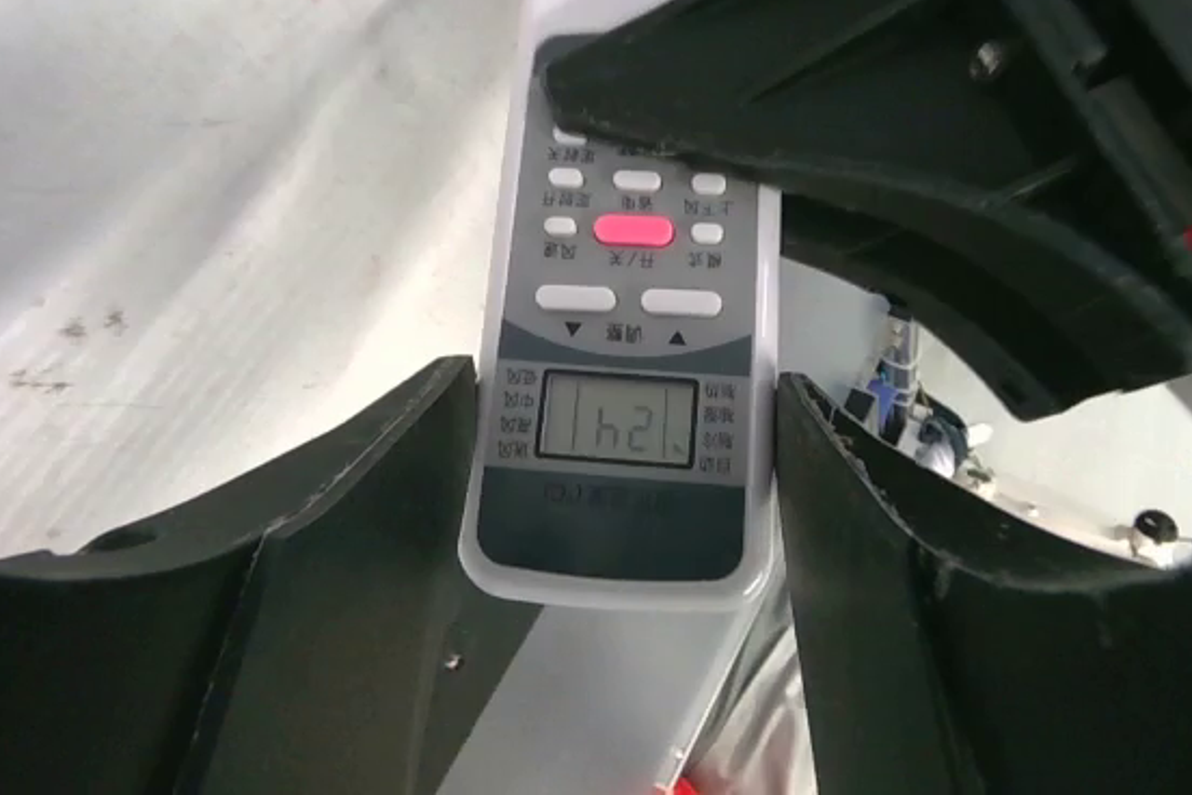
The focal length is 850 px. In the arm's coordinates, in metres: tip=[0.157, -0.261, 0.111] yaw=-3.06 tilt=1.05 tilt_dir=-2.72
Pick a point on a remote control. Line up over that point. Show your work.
Remote control: at (620, 480)
Going straight down, the gripper lands at: (623, 383)
Gap right in the image ≈ -0.012 m
Gap up in the image ≈ -0.009 m
Image right, in the arm's axes = (cos(yaw), sin(yaw)) = (cos(-3.06), sin(-3.06)) = (-0.997, -0.082)
Image up, in the arm's axes = (-sin(yaw), cos(yaw)) = (0.082, -0.997)
Move = gap right × image right + gap up × image up = -0.012 × (-0.997, -0.082) + (-0.009) × (0.082, -0.997) = (0.011, 0.010) m
New position = tip + move = (0.157, -0.261) + (0.011, 0.010) = (0.168, -0.251) m
Length of the move = √(0.011² + 0.010²) = 0.015 m
Lined up before the move (within 0.02 m)? 0.015 < 0.02, so yes
